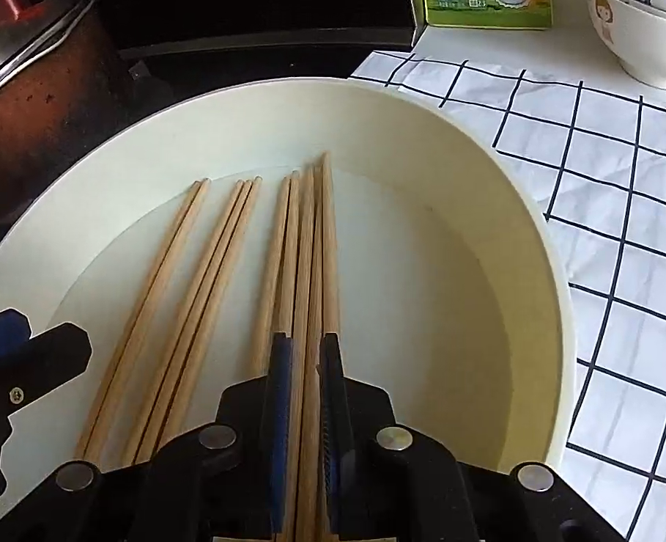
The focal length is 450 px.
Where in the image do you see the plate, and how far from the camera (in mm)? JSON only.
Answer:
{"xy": [543, 260], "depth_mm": 132}

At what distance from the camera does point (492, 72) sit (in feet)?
0.99

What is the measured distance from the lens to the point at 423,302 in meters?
0.20

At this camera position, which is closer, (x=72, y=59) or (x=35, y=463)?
(x=35, y=463)

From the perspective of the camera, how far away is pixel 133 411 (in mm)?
196

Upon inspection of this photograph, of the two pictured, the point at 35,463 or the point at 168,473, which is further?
the point at 35,463

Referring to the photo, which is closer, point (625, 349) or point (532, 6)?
point (625, 349)

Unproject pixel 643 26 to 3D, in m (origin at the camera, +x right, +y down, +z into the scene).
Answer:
(0.218, -0.162, 0.221)

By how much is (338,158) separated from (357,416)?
182mm

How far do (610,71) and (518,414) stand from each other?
1.015ft

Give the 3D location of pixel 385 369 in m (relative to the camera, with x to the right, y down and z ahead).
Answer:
(0.022, 0.041, 0.183)

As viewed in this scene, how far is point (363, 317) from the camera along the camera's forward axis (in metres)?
0.20

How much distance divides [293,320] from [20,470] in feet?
0.57

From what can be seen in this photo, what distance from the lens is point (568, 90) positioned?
0.27 m

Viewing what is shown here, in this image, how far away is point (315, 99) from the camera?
22.5cm

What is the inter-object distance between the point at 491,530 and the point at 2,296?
0.27 m

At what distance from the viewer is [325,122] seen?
0.23 metres

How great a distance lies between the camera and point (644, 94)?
271mm
